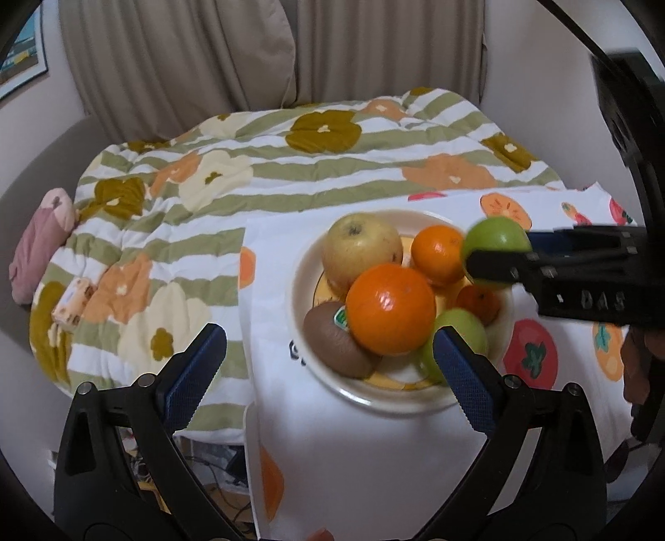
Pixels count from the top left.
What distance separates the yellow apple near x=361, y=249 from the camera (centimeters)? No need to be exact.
The yellow apple near x=361, y=249 sits about 19 centimetres away.
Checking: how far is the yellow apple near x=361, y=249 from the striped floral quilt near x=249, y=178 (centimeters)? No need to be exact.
Straight line: 58 centimetres.
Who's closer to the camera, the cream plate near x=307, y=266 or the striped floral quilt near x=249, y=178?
Pretty sure it's the cream plate.
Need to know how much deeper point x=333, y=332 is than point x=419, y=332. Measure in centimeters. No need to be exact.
Just about 2 centimetres.
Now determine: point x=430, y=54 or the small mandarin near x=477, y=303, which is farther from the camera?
Probably point x=430, y=54.
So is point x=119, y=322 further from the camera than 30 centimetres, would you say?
yes
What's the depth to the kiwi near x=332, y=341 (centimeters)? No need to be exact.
The kiwi near x=332, y=341 sits about 17 centimetres away.
